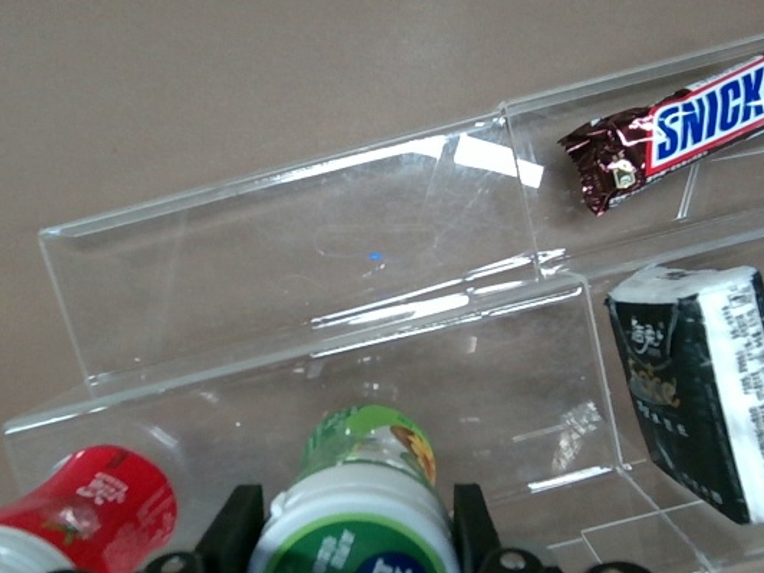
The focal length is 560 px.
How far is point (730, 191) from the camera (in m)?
0.288
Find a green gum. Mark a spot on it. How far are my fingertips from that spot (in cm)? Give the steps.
Where the fingertips would meet: pixel (362, 505), depth ≈ 15.5 cm
Green gum: pixel (355, 559), depth ≈ 12.4 cm
Ahead = object depth − fingertip depth = 12.4 − 15.5 = -3.1 cm
Right of the fingertips ≈ 0.0 cm
Down from the fingertips ≈ 0.2 cm
Straight-line distance = √(ahead² + right² + down²) = √((-3.1)² + 0.0² + 0.2²) = 3.1 cm
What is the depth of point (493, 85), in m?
0.285
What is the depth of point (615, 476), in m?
0.299
